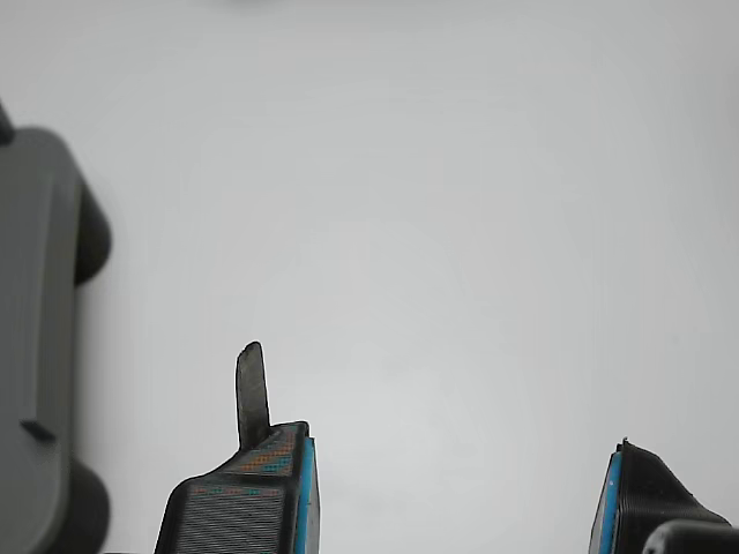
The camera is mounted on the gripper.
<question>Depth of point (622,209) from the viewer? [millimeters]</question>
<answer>Depth: 326 mm.</answer>
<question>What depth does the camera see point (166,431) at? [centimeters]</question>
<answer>Estimated at 28.6 cm.</answer>
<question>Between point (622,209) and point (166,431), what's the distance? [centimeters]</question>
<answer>Just about 20.7 cm.</answer>
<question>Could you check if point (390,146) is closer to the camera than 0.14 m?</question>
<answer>No</answer>
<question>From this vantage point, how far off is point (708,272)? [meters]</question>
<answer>Looks like 0.313 m.</answer>
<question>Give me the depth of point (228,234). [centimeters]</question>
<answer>The depth is 32.1 cm.</answer>
